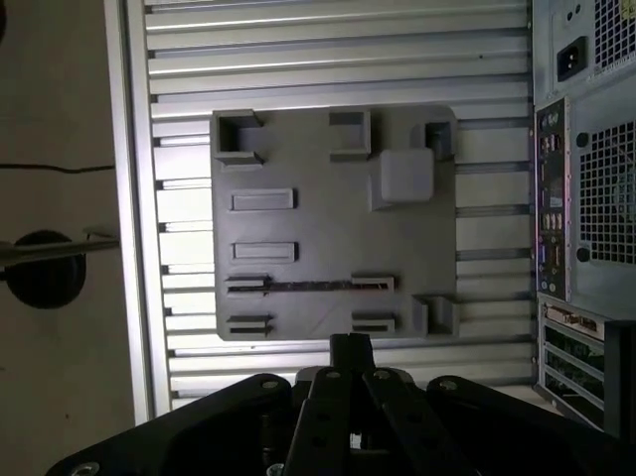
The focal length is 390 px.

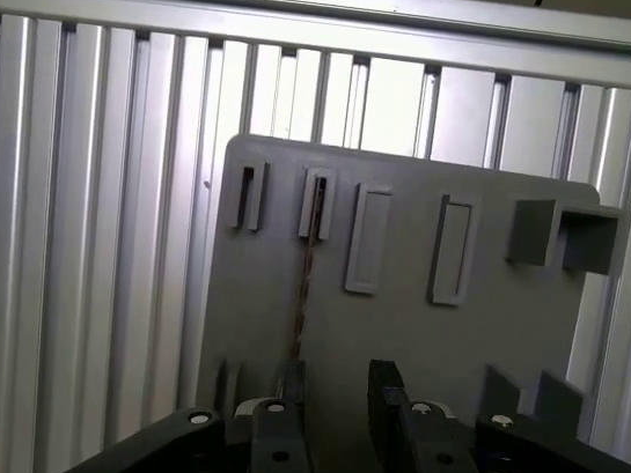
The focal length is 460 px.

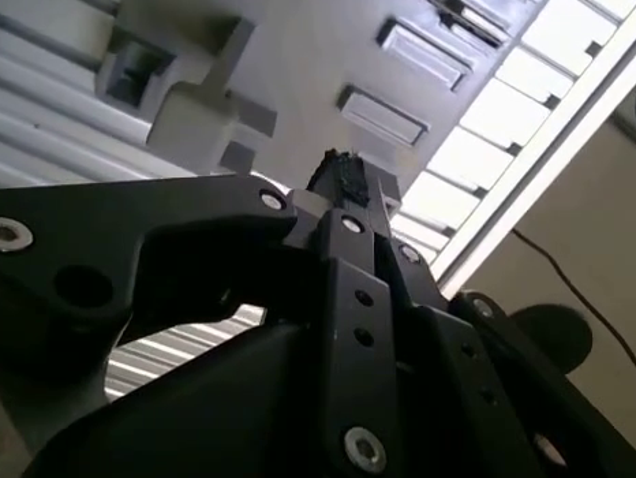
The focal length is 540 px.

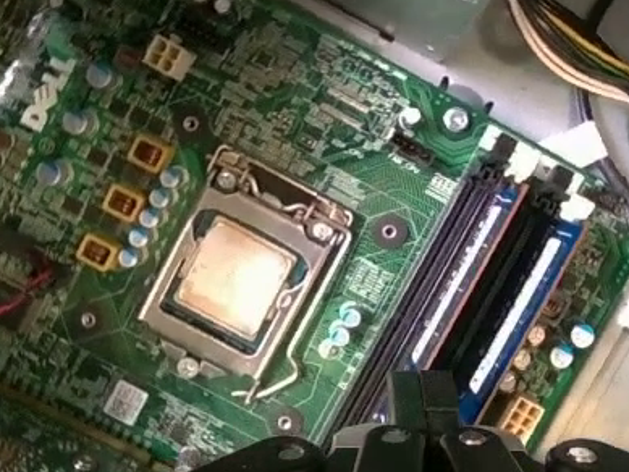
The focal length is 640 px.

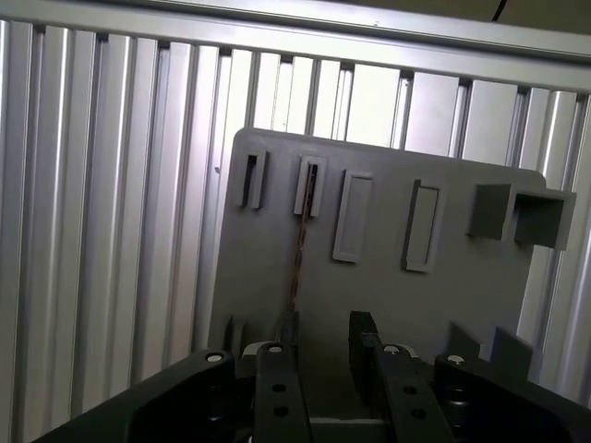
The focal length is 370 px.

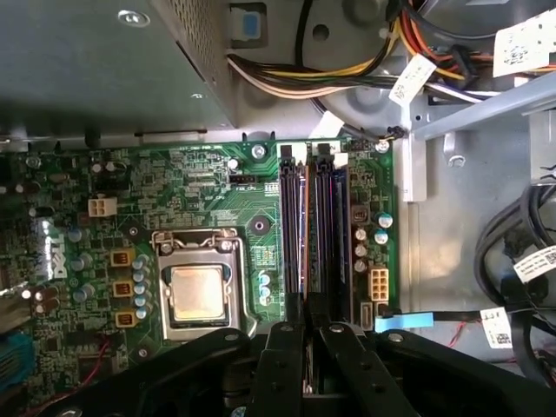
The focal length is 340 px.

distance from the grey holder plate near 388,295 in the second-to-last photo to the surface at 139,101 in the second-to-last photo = 21 cm
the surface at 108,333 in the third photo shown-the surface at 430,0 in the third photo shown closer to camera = the surface at 108,333 in the third photo shown
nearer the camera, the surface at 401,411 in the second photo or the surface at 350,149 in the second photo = the surface at 401,411 in the second photo
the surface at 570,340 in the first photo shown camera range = 30 cm
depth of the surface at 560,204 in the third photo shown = 133 cm
